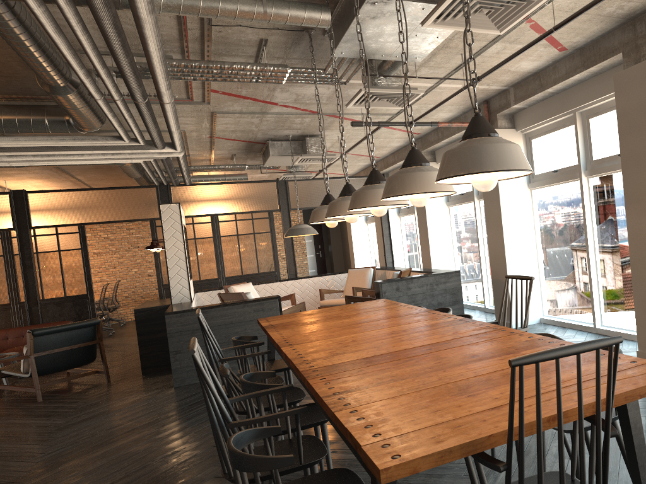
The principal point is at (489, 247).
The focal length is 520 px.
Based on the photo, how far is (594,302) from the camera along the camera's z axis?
6.19 metres

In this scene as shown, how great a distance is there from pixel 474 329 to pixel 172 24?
10.4ft

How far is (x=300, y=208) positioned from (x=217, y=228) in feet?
5.95

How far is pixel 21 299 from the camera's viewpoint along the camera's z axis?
30.0 ft

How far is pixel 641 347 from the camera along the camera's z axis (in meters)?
4.93

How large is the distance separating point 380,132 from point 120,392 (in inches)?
195

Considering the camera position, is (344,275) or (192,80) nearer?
(192,80)

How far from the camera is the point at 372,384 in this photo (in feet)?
6.99

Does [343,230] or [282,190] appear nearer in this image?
[282,190]

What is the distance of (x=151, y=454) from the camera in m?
3.79

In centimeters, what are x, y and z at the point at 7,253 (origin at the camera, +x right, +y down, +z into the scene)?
(-830, 11, 904)

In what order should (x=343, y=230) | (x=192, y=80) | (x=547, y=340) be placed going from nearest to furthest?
(x=547, y=340)
(x=192, y=80)
(x=343, y=230)

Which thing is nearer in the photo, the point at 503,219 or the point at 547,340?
the point at 547,340

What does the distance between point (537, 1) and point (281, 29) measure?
2.14m

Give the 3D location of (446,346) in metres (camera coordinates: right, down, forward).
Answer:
(-0.22, 0.51, 2.70)

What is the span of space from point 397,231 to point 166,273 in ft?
15.2

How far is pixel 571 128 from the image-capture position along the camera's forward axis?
20.9 ft

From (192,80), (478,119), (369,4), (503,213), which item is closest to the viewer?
(478,119)

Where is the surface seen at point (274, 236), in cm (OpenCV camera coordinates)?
(-453, -22, 1108)

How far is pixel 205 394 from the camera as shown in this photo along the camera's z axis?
2.10m

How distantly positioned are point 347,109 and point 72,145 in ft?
9.76

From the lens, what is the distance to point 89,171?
929 centimetres

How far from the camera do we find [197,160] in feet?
30.4
